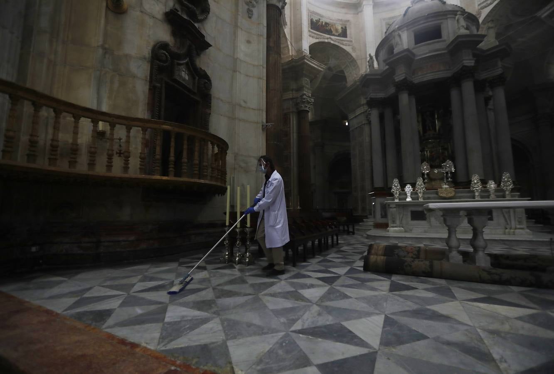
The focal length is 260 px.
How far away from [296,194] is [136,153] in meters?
9.30

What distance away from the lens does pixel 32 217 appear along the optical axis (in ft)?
13.8

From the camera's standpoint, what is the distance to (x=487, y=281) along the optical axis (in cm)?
321

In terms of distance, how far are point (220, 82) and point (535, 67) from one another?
18.9 metres

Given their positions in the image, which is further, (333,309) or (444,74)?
(444,74)

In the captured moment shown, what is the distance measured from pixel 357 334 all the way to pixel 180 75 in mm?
6402

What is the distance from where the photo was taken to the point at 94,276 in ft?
12.0

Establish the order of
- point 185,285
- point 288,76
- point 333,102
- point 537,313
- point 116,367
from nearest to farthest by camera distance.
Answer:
point 116,367 < point 537,313 < point 185,285 < point 288,76 < point 333,102

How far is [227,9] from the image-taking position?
813 centimetres

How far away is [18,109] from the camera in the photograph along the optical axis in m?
4.13

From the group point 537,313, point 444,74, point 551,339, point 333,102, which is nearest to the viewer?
point 551,339

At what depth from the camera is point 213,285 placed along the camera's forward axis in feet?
10.4

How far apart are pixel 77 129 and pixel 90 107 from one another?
1.11m

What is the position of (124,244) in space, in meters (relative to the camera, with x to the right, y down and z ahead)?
(-2.84, 1.08, 4.83)

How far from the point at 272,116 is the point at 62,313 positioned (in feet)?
24.7

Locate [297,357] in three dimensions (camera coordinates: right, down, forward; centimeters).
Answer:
(12, 103, 157)

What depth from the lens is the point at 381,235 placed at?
8461 millimetres

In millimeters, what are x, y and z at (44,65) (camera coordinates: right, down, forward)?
(-4034, -2118, 4496)

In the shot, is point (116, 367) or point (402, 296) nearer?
point (116, 367)

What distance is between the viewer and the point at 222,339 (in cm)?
180

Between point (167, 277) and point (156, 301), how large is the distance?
1.03 meters

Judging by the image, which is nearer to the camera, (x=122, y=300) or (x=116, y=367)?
(x=116, y=367)

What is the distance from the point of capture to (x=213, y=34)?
24.9 ft
